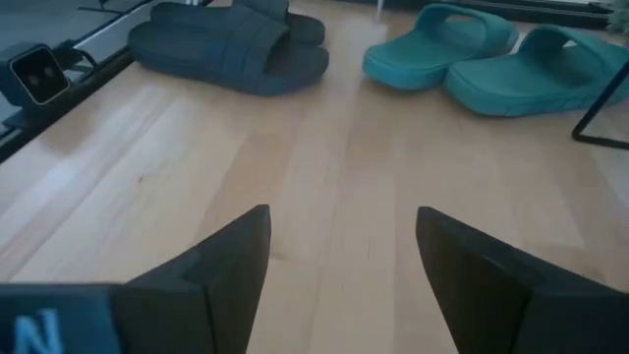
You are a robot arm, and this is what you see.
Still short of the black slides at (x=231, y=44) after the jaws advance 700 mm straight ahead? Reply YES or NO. NO.
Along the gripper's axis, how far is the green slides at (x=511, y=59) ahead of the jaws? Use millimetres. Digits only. 311
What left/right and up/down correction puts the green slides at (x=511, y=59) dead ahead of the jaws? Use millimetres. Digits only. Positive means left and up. [-223, 53]
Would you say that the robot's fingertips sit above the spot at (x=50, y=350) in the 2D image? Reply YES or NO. YES.
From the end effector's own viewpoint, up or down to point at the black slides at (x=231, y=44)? up
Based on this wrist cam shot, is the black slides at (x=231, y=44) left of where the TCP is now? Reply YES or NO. YES.
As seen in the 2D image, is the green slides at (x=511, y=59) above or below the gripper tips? Above.
